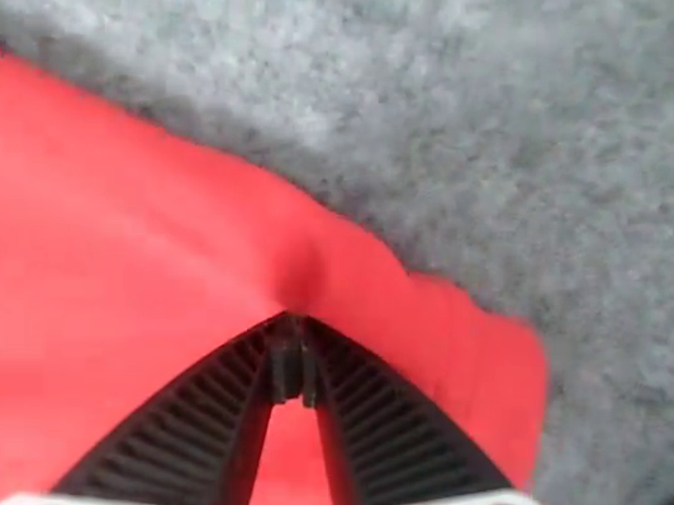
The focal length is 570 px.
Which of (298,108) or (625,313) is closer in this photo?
(298,108)

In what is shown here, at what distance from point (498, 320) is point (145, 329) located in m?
0.080

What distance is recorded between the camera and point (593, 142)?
0.367 ft

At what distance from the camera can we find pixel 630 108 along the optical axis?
0.108m

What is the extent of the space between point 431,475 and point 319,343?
4.3cm

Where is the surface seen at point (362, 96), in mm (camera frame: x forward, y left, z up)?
(109, -5, 30)

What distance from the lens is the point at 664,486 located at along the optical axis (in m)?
0.157

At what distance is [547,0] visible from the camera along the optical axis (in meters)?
0.100

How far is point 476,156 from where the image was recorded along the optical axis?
0.114m

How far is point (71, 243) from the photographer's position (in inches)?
4.79

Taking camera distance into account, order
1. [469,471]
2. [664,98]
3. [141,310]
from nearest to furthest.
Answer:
[469,471], [664,98], [141,310]

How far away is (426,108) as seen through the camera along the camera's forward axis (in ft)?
0.359

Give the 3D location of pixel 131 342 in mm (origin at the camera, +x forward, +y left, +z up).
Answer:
(133, 48, -21)

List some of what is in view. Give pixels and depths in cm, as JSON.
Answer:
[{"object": "red shirt", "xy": [75, 224], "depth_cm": 11.9}]

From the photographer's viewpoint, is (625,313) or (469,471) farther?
(625,313)

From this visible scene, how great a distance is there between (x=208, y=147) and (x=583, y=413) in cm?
11.2

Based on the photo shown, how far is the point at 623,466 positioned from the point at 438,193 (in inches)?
3.77

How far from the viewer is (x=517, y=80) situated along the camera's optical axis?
0.107m
